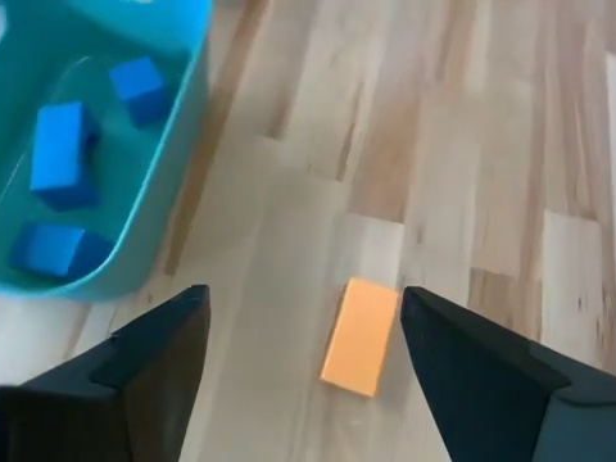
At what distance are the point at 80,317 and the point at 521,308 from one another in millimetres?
264

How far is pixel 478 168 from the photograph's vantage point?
0.947 feet

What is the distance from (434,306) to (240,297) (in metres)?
0.170

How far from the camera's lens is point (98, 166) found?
27.1cm

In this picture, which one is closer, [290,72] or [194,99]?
[194,99]

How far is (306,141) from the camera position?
29.0cm

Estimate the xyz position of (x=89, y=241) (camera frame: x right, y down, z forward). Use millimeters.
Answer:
(-129, 6, 234)

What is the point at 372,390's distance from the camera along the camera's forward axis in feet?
0.725

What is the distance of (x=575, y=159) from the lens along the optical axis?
29.4 cm

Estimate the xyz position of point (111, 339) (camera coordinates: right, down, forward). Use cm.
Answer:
(-3.5, 1.9, 7.2)

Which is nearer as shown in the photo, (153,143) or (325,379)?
(325,379)

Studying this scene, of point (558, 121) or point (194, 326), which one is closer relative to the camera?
point (194, 326)

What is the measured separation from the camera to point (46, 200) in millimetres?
243

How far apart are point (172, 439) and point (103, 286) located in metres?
0.135

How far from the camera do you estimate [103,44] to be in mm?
292

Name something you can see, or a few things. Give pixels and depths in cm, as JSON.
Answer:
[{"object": "orange block", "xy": [362, 336], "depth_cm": 23.0}]

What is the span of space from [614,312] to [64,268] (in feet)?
1.052

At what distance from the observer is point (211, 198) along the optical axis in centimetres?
27.1
